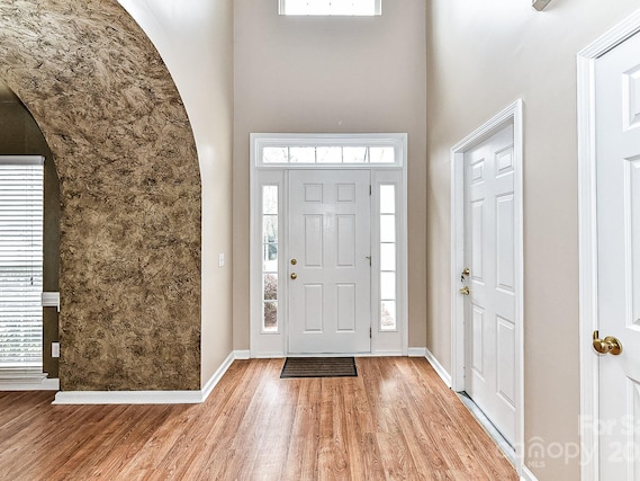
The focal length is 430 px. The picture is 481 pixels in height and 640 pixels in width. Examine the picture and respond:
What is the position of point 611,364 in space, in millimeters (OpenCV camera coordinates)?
(1053, 447, 1508)

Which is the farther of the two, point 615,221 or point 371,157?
point 371,157

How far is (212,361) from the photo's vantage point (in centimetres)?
357

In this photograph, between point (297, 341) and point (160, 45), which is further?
point (297, 341)

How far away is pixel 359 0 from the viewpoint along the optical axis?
4453mm

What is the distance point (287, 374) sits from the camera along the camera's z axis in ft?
12.6

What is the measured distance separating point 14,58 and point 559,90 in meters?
2.95

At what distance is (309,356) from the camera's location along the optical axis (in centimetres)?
435

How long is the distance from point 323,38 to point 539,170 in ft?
10.3

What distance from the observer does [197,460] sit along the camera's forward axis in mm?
2399

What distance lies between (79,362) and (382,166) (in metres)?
3.16

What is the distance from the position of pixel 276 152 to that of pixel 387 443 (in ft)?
9.72

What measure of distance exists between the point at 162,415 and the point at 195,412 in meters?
0.22

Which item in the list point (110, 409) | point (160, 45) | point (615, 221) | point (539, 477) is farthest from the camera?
point (110, 409)

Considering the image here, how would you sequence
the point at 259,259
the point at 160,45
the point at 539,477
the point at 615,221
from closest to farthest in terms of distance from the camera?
1. the point at 615,221
2. the point at 539,477
3. the point at 160,45
4. the point at 259,259

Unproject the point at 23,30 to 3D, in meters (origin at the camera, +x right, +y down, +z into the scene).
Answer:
(-1.59, -1.12, 2.35)

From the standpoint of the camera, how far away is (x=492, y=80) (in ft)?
8.37

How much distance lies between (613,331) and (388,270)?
2.93 m

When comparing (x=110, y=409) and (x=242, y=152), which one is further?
(x=242, y=152)

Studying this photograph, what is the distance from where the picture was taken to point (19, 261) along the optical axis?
137 inches

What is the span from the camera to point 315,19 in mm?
4363

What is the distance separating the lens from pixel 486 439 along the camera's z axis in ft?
8.34

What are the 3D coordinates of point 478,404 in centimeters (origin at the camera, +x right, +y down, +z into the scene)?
(114, 118, 303)
